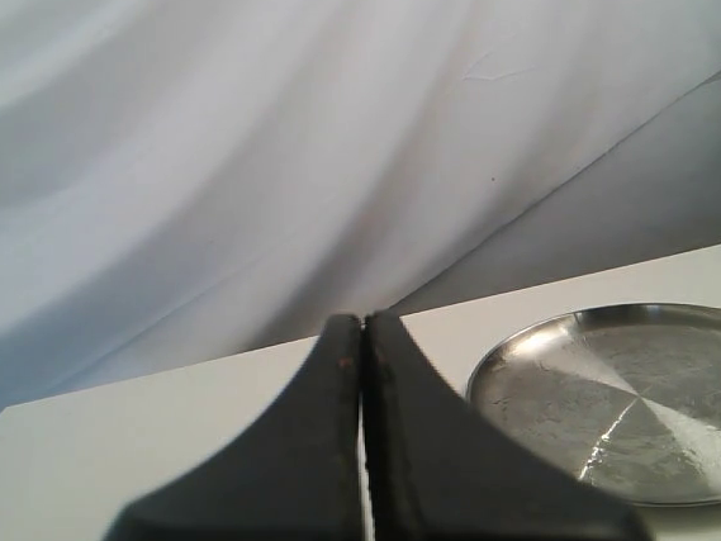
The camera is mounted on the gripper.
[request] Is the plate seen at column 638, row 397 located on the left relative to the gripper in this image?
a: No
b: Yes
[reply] a: No
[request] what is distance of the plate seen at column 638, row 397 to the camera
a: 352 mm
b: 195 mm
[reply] a: 352 mm
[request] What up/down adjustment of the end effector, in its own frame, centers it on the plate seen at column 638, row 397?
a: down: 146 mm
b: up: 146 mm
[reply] a: down: 146 mm
